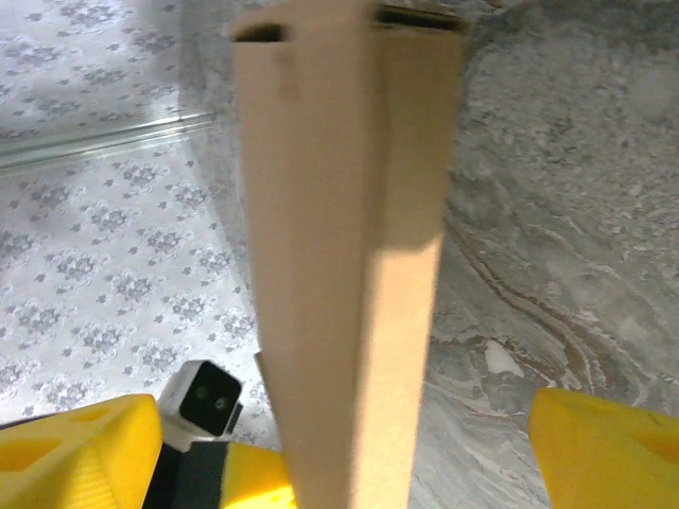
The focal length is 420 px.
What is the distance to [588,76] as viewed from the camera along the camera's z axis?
0.120 metres

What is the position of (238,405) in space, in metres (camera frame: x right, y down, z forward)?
(-0.075, 0.111, 0.303)

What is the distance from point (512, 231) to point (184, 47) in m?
0.509

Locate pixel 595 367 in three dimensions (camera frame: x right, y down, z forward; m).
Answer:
(0.093, 0.041, 0.150)

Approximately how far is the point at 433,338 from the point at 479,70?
5.75 inches

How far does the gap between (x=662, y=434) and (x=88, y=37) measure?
0.587 meters

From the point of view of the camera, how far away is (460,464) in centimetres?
25.9

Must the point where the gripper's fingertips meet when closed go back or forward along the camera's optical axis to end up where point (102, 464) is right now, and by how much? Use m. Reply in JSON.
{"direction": "back", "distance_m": 0.020}

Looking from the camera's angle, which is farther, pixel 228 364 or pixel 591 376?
pixel 228 364

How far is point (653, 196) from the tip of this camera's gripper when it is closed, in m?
0.103

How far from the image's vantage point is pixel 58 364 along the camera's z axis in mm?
590

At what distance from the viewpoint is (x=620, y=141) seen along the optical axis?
4.64 inches

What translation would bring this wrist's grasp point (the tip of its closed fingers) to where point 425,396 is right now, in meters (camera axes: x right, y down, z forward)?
(0.054, 0.057, 0.176)

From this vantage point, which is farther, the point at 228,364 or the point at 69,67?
the point at 228,364

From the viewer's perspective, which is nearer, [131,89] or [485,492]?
[485,492]

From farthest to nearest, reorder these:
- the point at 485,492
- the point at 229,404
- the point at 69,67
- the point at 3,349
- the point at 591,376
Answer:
the point at 3,349
the point at 69,67
the point at 229,404
the point at 485,492
the point at 591,376

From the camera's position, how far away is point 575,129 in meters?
0.128

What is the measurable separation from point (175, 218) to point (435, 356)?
1.861 feet

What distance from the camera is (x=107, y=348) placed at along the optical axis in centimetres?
61.6

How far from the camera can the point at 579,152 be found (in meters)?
0.129

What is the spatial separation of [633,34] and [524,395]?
0.478ft

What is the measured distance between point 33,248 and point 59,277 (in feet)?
0.182

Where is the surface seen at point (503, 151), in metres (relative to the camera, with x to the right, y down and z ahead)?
(0.061, -0.039, 0.154)

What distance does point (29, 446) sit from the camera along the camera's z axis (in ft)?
0.236

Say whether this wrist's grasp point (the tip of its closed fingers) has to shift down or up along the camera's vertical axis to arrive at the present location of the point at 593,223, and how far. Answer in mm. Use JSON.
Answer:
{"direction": "up", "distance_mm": 46}

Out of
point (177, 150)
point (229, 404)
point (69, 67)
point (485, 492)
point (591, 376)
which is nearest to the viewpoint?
point (591, 376)

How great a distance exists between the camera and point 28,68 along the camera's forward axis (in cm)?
47.2
